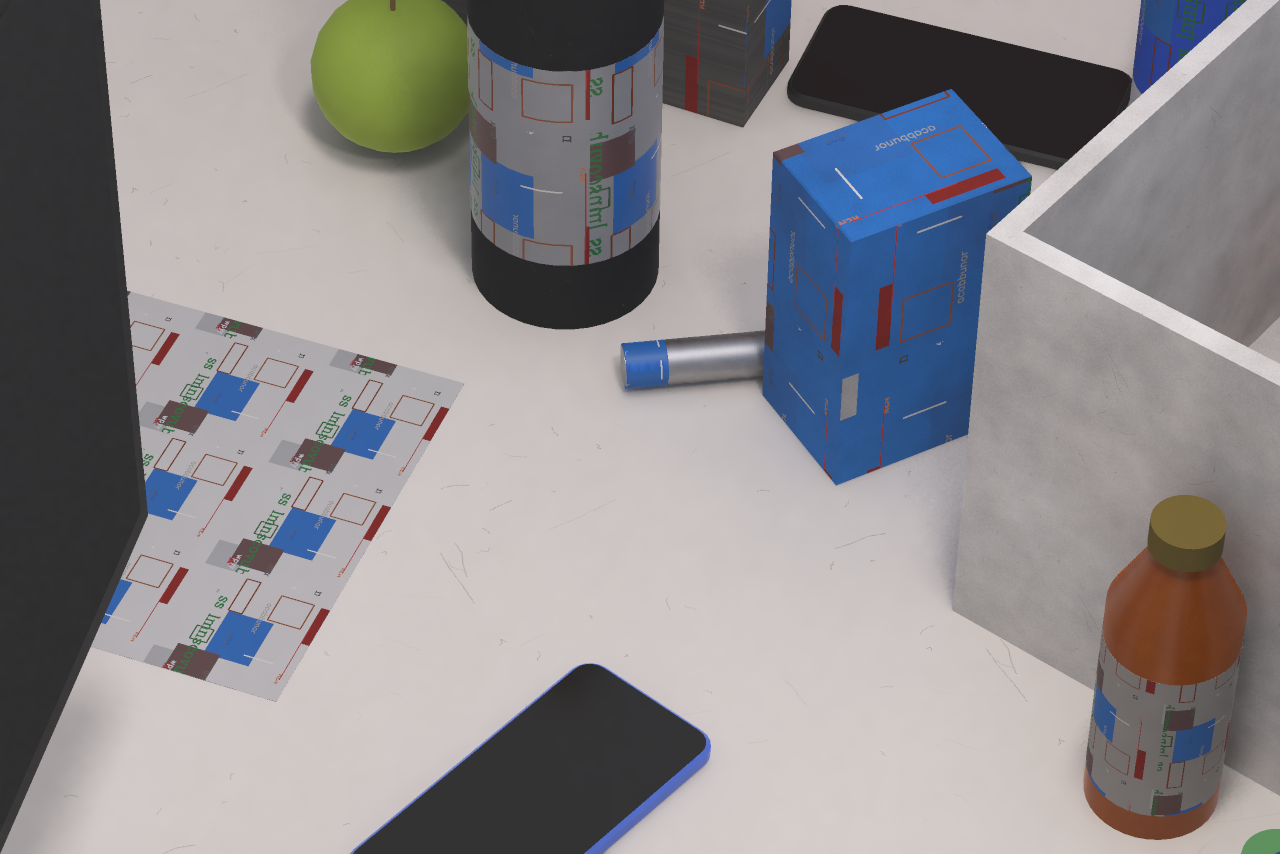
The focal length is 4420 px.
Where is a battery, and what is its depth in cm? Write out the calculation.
Position in the image: (692, 359)
Edges: (621, 366), (763, 353)
Span in pixels = √((763 − 621)² + (366 − 353)²) = 143 px
Physical span ≈ 6.5 cm
Depth = focal length × physical span / span in pixels = 4420 × 6.5 / 143 = 200.9 cm
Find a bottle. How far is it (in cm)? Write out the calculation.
Position in the image: (1166, 677)
Edges: (1099, 656), (1236, 677)
Span in pixels = √((1236 − 1099)² + (677 − 656)²) = 139 px
Physical span ≈ 5.5 cm
Depth = focal length × physical span / span in pixels = 4420 × 5.5 / 139 = 174.9 cm
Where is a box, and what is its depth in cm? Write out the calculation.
Position in the image: (882, 280)
Edges: (889, 464), (905, 105)
Span in pixels = √((905 − 889)² + (464 − 105)²) = 359 px
Physical span ≈ 16.5 cm
Depth = focal length × physical span / span in pixels = 4420 × 16.5 / 359 = 203.1 cm
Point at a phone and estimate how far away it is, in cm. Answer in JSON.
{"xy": [981, 70], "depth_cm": 217.4}
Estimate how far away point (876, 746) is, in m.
1.868
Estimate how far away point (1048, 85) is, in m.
2.166
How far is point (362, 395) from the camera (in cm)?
201.6
